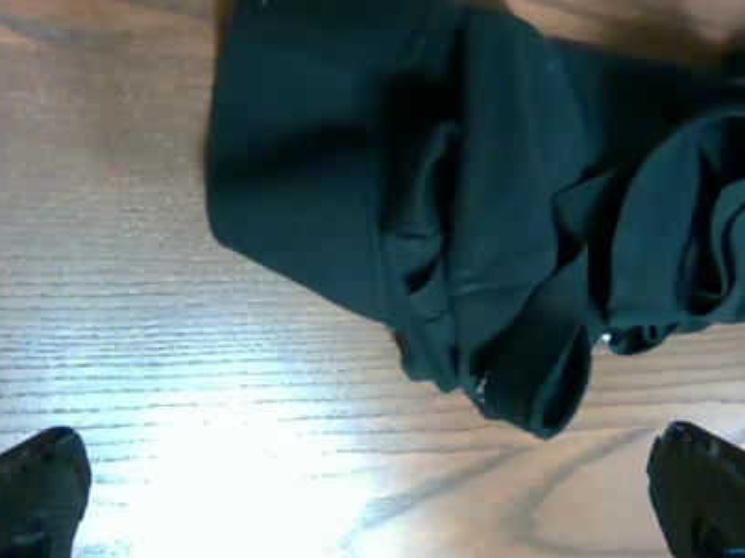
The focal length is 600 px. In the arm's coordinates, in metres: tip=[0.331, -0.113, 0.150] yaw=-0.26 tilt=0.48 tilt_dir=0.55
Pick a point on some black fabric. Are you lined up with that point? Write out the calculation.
Black fabric: pixel (533, 194)
Spot straight below the gripper: (236, 284)
Gap right in the image ≈ 0.106 m
Gap up in the image ≈ 0.037 m
Image right, in the arm's axes = (cos(yaw), sin(yaw)) = (cos(-0.26), sin(-0.26)) = (0.966, -0.257)
Image up, in the arm's axes = (-sin(yaw), cos(yaw)) = (0.257, 0.966)
Move = gap right * image right + gap up * image up = 0.106 * (0.966, -0.257) + 0.037 * (0.257, 0.966) = (0.112, 0.008) m
Target = tip + move = (0.331, -0.113) + (0.112, 0.008) = (0.443, -0.105) m
Distance to move = sqrt(0.112^2 + 0.008^2) = 0.112 m
Lined up (within 0.02 m)? 0.112 >= 0.02, so no
